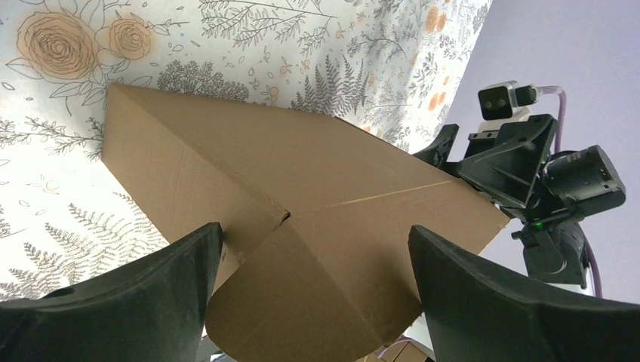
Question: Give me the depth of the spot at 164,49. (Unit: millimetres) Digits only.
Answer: 240

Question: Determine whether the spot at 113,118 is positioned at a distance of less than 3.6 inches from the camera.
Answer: No

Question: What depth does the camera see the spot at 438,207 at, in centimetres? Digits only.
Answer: 21.9

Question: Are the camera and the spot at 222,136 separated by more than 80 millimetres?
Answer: Yes

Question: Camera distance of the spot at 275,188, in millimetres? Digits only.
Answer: 147

